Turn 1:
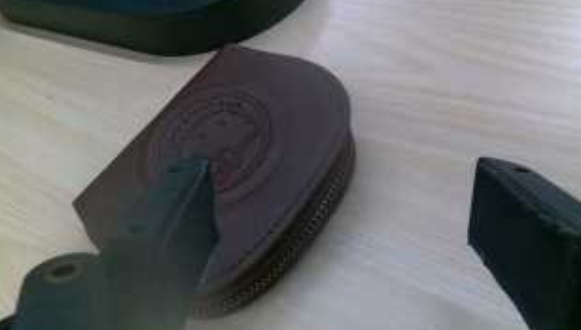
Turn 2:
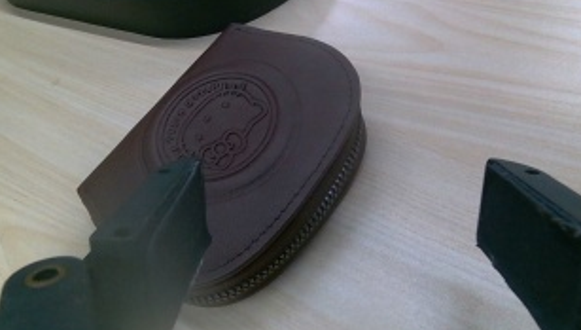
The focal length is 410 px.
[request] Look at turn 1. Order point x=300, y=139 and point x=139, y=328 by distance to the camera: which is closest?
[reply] point x=139, y=328
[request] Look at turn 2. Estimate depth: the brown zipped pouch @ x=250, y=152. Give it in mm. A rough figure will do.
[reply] 145
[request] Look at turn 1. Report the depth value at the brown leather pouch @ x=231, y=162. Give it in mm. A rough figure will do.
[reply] 154
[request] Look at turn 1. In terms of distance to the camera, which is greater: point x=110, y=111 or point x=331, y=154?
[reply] point x=110, y=111
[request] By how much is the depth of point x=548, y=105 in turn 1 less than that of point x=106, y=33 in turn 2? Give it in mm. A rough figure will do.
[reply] 93
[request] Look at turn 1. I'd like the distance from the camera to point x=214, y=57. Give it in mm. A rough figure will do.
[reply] 191
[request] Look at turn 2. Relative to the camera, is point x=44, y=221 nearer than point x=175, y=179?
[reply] nope
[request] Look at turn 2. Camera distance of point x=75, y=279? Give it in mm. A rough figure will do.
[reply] 63
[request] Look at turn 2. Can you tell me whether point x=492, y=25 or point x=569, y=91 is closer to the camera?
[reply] point x=569, y=91
